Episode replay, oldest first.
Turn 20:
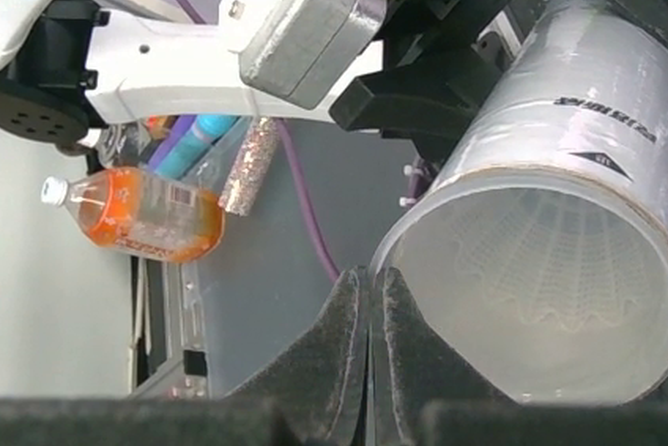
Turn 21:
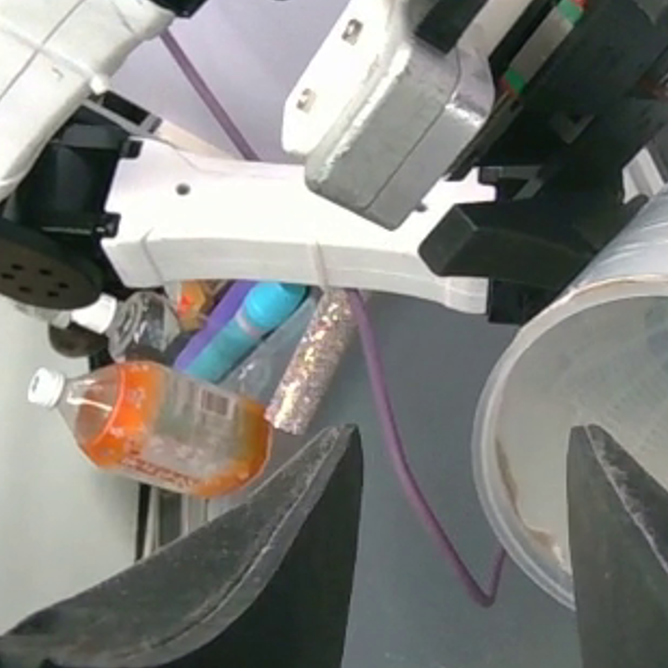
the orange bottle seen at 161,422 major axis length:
20.4 centimeters
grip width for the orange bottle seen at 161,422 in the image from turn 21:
9.8 centimeters
